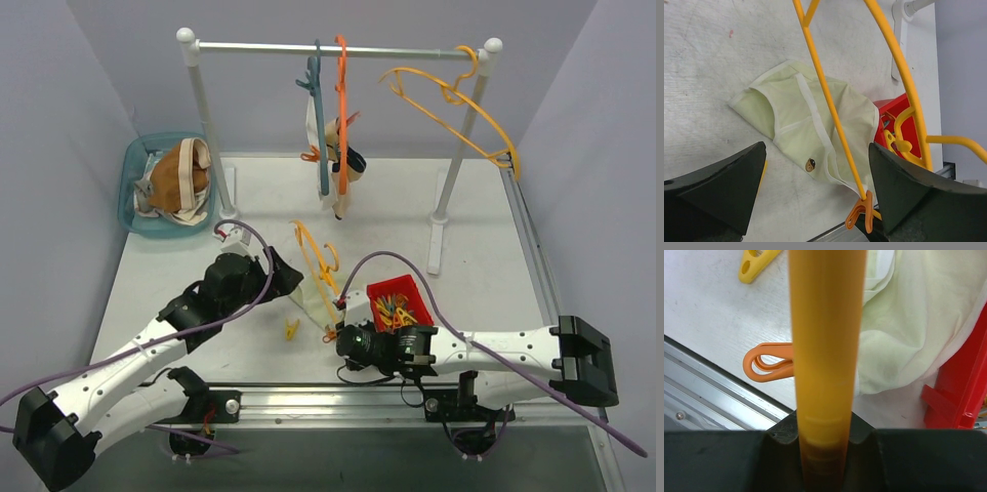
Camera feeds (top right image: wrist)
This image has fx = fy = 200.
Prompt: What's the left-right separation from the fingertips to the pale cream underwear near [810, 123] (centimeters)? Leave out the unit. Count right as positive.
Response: -1.9

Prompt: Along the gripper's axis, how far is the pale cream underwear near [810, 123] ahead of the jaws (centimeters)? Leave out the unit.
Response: 12.8

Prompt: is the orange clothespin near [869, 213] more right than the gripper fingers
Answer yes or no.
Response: yes

